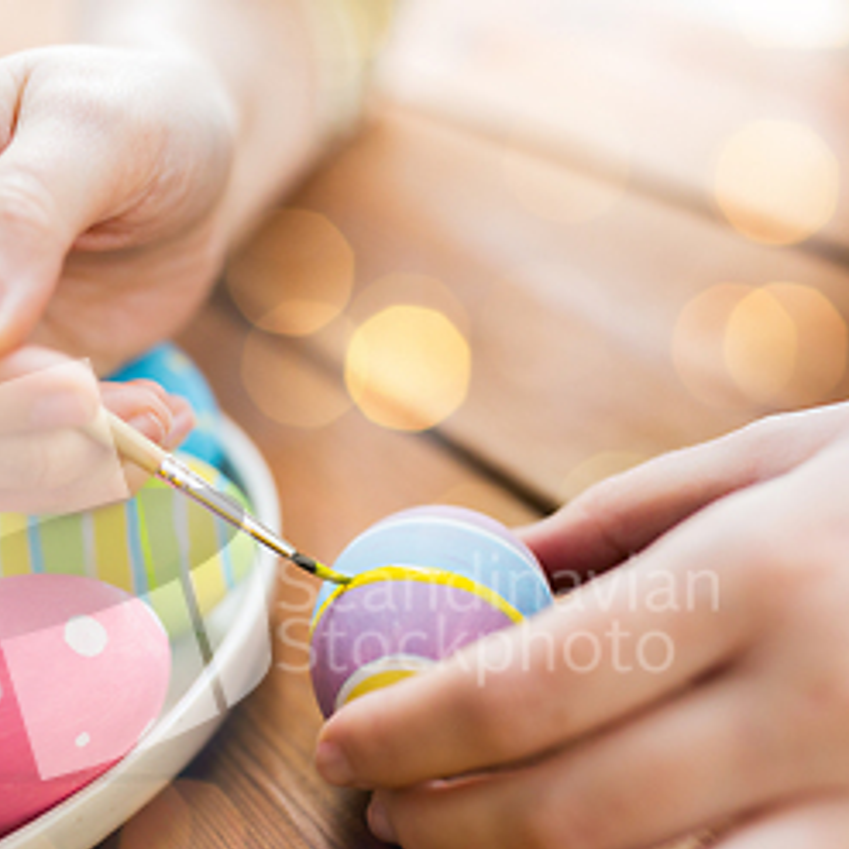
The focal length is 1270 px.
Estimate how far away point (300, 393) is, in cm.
32.9
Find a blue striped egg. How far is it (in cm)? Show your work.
Position in the image: (455, 551)
Edges: (362, 534), (544, 575)
Size in the image = √((544 − 362)² + (575 − 534)²) = 187 px
Actual size ≈ 3.3 cm
Depth = focal length × actual size / size in the image = 1270 × 3.3 / 187 = 22.4 cm
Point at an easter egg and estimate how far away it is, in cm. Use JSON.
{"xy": [1, 702], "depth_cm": 21.9}
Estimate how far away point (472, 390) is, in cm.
31.7
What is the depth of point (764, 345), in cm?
31.5
